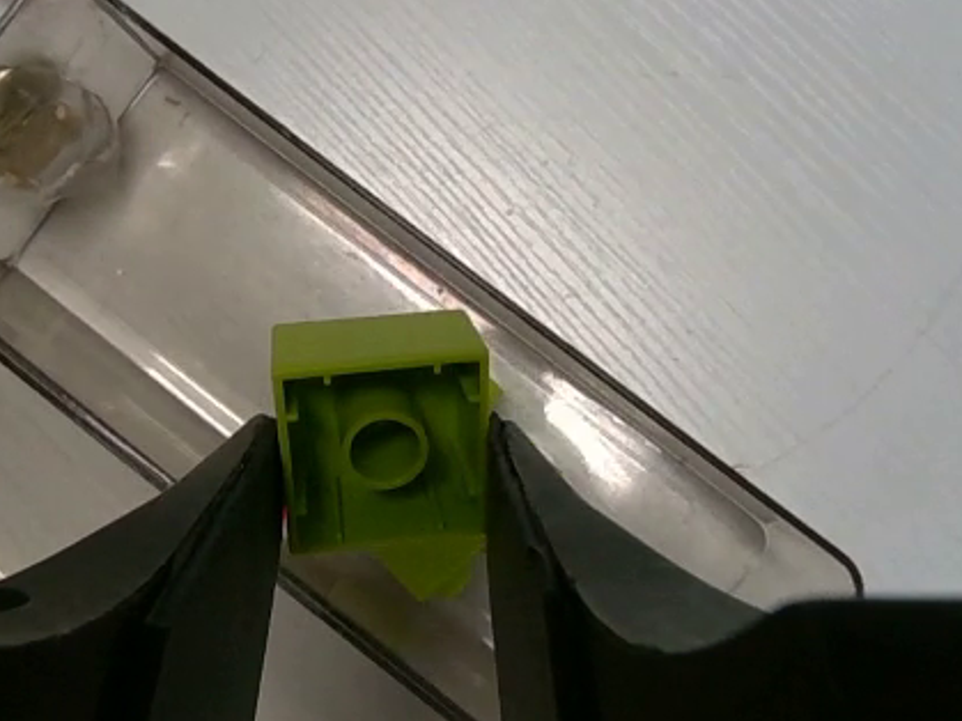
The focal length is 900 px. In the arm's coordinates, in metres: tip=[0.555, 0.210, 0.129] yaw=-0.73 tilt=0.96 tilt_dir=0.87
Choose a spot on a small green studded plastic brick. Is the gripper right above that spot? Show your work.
Small green studded plastic brick: pixel (382, 396)
Spot straight below the gripper: (387, 439)
Error right in the picture: about 0.000 m
Error up in the picture: about 0.007 m
Picture right, in the arm's axes = (cos(yaw), sin(yaw)) = (cos(-0.73), sin(-0.73)) = (0.745, -0.667)
Picture up, in the arm's axes = (-sin(yaw), cos(yaw)) = (0.667, 0.745)
Move = error right * picture right + error up * picture up = 0.000 * (0.745, -0.667) + 0.007 * (0.667, 0.745) = (0.005, 0.005) m
Target = tip + move = (0.555, 0.210) + (0.005, 0.005) = (0.560, 0.215) m
Distance to move = sqrt(0.005^2 + 0.005^2) = 0.007 m
Lined up (within 0.02 m)? 0.007 < 0.02, so yes
